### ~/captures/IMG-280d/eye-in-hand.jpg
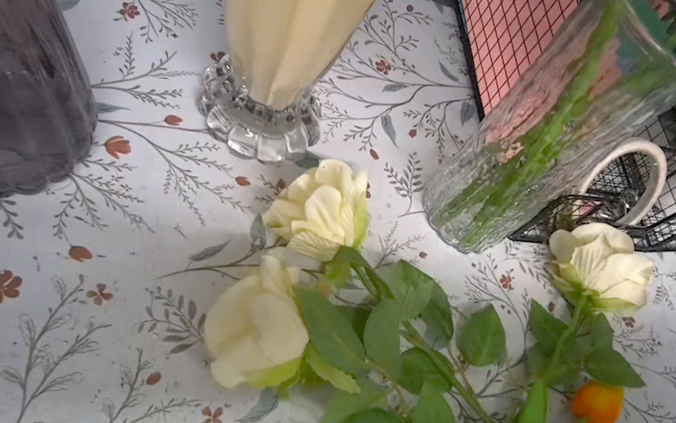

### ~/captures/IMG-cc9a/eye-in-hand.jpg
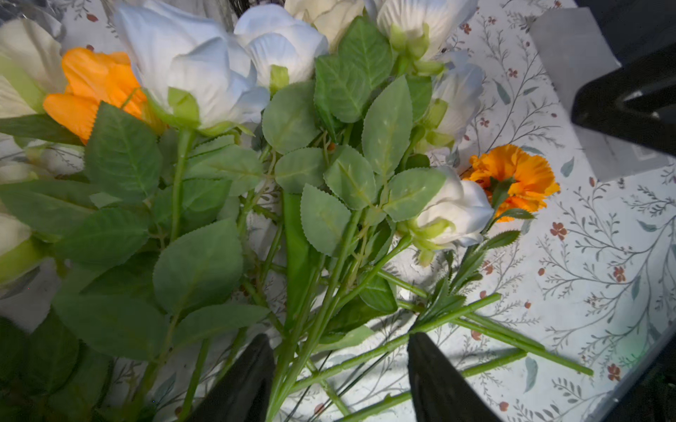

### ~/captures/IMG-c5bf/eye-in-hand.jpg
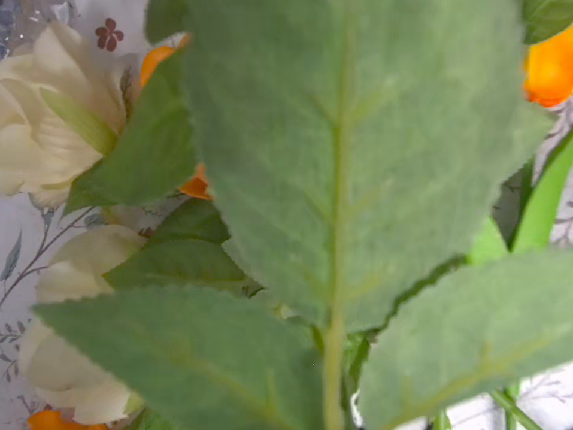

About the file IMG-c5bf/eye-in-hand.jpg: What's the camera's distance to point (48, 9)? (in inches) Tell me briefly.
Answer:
It's 9.5 inches away.
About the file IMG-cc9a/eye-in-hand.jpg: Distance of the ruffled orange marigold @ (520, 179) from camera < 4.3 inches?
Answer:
no
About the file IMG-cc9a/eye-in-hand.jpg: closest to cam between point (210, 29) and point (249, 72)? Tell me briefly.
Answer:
Point (210, 29).
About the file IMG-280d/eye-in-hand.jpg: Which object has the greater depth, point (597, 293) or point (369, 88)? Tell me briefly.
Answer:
Point (369, 88), it's more distant.
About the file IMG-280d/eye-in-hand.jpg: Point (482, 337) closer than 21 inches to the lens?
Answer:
yes
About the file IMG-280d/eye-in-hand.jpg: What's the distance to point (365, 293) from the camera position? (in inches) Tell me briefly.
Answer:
12.6 inches, roughly.
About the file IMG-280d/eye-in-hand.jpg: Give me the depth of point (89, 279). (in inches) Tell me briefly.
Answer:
The camera is 10.6 inches from point (89, 279).
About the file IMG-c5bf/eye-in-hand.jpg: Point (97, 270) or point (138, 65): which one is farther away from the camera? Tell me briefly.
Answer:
It's point (138, 65).
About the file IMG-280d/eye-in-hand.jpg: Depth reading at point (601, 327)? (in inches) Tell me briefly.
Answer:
It's roughly 14.1 inches from the lens.
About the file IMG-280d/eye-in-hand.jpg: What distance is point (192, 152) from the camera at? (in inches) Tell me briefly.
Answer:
The depth is 13.0 inches.
